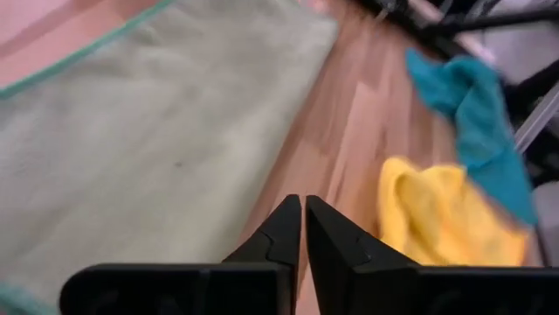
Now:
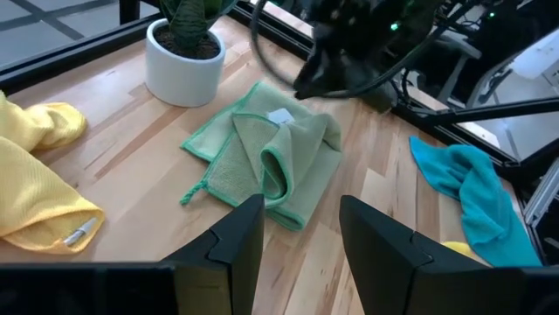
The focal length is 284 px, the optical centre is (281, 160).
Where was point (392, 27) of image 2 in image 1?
out of view
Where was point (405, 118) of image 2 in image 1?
[402, 26]
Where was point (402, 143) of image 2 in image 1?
[397, 56]
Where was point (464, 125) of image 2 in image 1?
[463, 39]
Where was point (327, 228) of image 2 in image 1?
[311, 146]
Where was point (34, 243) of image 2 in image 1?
out of view
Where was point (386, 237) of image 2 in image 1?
on the gripper
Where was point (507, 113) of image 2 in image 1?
[520, 21]
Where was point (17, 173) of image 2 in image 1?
out of view
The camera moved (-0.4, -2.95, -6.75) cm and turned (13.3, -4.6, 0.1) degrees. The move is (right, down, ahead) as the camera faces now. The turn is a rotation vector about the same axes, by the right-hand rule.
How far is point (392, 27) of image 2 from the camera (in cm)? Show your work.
Same point in image 1: out of view, so can't triangulate
Depth ≈ 27.1 cm
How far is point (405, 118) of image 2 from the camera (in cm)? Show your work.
Same point in image 1: (402, 26)
Lens distortion: small
Without the rotation = (402, 26) rotated by (-13.3, 4.6, -0.1) degrees = (419, 96)
Shift in y = 96 - 118 = -22 px
Pixels from centre = 96 - 160 = -64 px
Depth = (focal length × move down - pixels from centre × move ahead) / shift = (284 × (-2.95) - (-64) × (-6.75)) / (-22) = (-837.8 - 432) / (-22) = -1269.8 / (-22) = 57.7 cm
